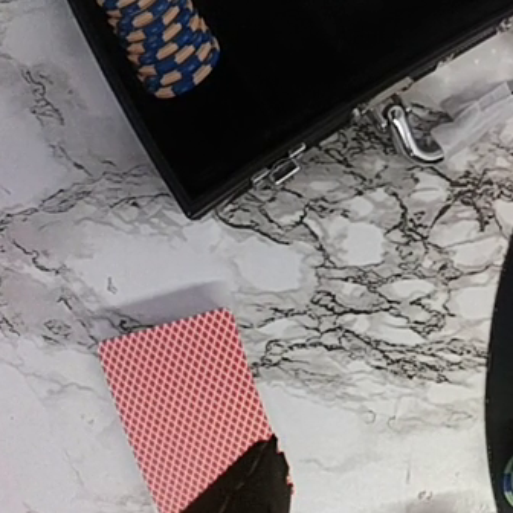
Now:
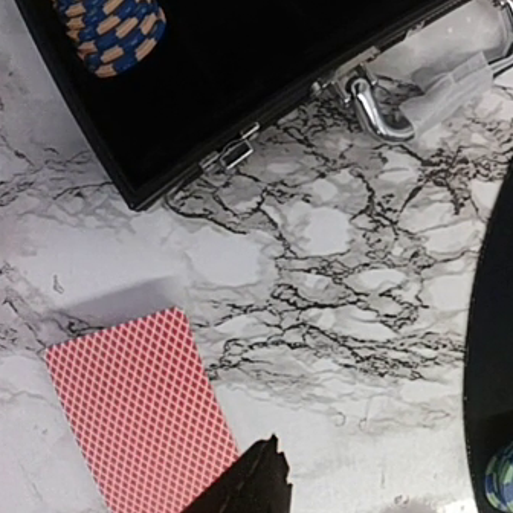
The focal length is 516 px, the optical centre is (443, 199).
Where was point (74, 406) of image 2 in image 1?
[123, 396]
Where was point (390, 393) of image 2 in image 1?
[417, 394]
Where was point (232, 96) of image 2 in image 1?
[281, 119]
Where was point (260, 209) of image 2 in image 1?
[302, 223]
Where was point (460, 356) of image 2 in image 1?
[483, 362]
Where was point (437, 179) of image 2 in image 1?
[464, 198]
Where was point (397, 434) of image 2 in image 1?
[423, 433]
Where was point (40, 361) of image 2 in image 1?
[91, 355]
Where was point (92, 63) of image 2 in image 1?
[151, 85]
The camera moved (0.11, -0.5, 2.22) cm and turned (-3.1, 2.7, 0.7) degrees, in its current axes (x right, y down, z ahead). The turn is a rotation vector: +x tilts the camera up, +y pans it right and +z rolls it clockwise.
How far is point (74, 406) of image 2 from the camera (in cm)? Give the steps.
Same point in image 1: (123, 396)
Lens distortion: too large to triangulate
Estimated depth: about 15.4 cm
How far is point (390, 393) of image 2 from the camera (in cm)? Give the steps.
Same point in image 1: (417, 394)
Lens distortion: too large to triangulate
Estimated depth: about 21.8 cm
